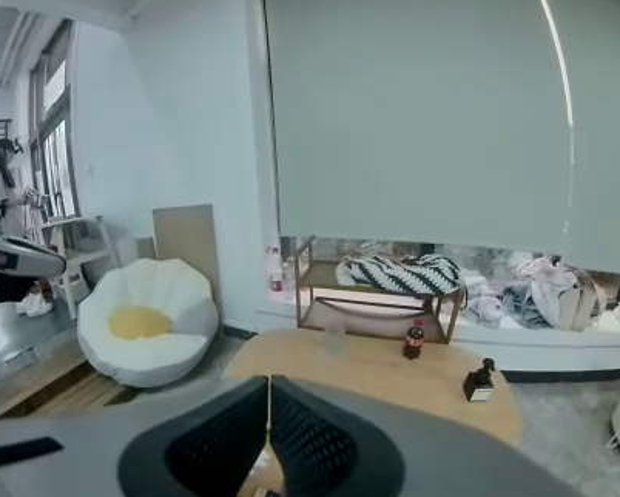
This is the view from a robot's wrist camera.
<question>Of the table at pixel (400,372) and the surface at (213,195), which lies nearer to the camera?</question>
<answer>The table at pixel (400,372)</answer>
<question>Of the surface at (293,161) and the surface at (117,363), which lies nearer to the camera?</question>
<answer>The surface at (117,363)</answer>
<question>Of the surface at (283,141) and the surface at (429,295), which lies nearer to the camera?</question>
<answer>The surface at (429,295)</answer>
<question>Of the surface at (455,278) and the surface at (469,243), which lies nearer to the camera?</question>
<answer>The surface at (455,278)</answer>
